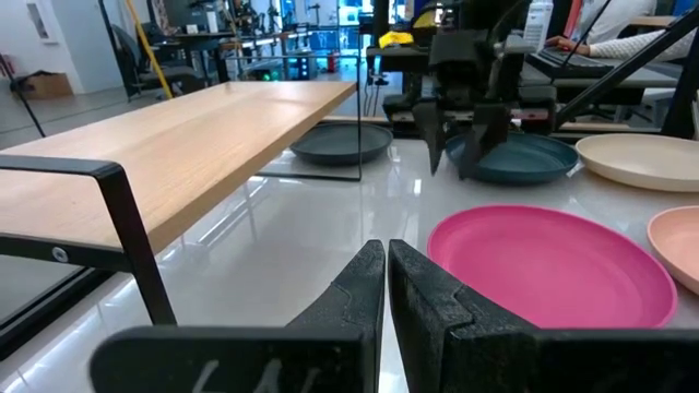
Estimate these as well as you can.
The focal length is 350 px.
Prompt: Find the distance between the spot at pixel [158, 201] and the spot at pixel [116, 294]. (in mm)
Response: Somewhere around 215 mm.

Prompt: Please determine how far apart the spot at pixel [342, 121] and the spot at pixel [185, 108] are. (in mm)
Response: The distance is about 453 mm.

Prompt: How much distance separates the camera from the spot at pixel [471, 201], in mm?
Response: The spot at pixel [471, 201] sits about 464 mm away.

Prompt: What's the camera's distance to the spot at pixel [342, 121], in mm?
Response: 795 mm from the camera.

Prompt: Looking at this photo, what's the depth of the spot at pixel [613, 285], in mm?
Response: Maybe 306 mm.

